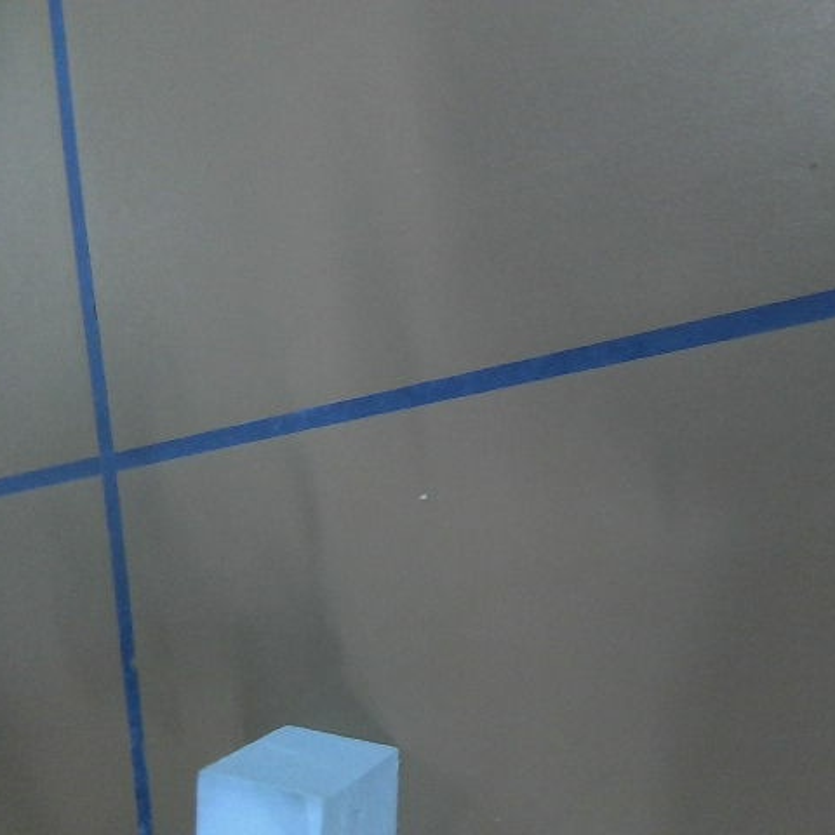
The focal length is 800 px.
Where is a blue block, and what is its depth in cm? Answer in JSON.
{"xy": [300, 781], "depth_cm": 30.5}
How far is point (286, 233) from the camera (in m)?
0.383
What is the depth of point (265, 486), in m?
0.381
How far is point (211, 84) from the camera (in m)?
0.405
